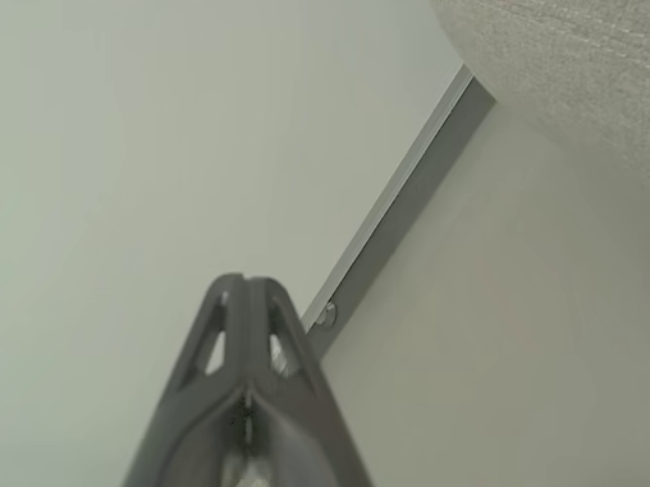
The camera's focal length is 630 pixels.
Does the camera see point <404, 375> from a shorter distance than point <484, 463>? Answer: No.
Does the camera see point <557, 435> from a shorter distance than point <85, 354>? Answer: Yes.
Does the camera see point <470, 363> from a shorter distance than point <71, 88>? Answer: No.
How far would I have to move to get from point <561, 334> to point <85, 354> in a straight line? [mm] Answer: 519
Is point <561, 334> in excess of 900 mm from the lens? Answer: No.
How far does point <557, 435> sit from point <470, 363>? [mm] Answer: 121
